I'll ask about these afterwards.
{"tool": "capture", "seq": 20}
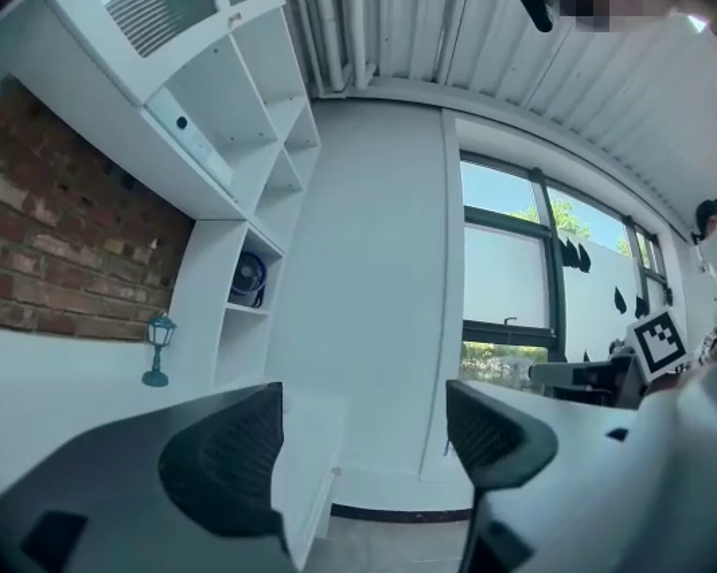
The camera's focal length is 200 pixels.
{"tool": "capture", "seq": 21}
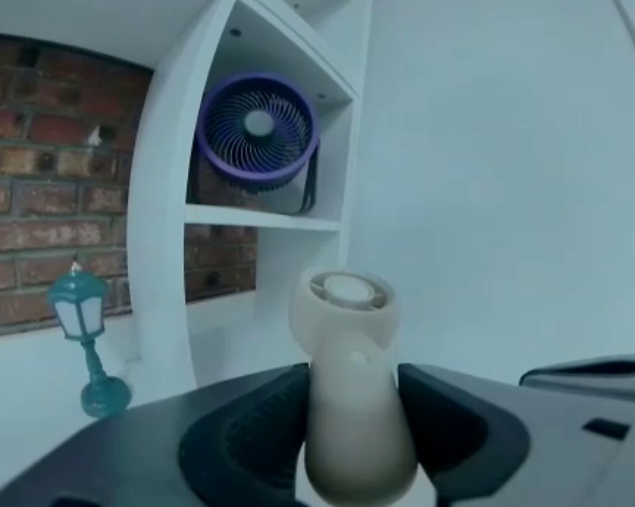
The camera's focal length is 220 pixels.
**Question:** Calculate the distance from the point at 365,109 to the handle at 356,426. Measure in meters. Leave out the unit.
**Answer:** 0.628

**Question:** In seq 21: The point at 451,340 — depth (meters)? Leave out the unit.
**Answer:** 0.417

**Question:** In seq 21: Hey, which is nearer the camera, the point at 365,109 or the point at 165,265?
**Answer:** point at 165,265

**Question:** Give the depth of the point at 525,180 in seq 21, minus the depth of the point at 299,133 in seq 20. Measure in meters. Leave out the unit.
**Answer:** -0.553

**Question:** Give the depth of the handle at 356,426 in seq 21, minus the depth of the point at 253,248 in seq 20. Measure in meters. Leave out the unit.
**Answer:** -0.673

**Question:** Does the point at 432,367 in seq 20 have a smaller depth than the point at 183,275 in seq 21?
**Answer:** no

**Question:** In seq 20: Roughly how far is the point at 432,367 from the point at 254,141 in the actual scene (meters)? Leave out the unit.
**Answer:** 1.166

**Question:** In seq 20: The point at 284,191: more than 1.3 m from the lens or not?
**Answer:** no

